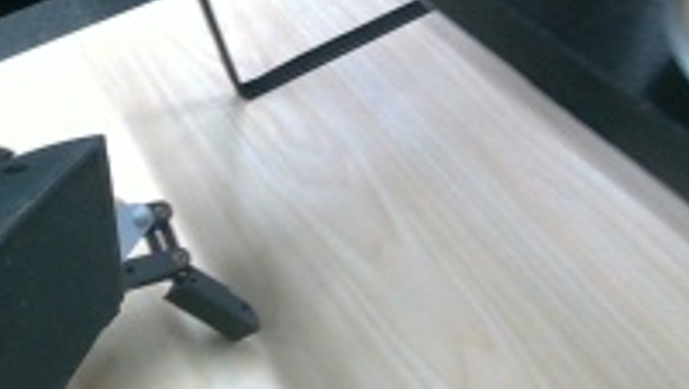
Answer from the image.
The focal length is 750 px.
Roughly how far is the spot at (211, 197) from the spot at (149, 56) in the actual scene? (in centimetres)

About 14.2 cm.

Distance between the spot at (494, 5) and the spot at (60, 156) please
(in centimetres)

About 10.0 cm.

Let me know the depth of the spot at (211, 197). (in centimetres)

About 41.4 cm.

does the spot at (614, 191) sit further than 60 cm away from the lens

No.

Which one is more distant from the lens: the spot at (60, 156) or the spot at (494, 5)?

The spot at (494, 5).

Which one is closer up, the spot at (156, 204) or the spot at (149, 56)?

The spot at (156, 204).

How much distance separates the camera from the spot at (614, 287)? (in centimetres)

About 34.8 cm.

